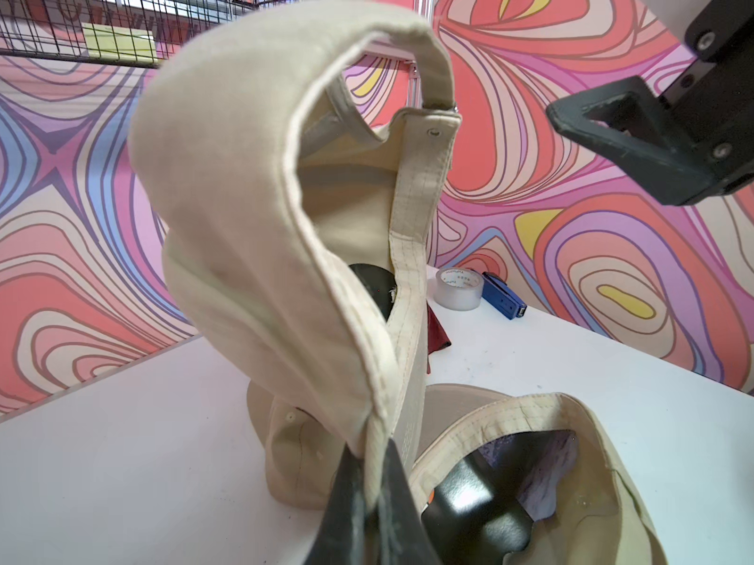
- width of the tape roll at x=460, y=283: 0.090 m
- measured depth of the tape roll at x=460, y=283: 0.658 m
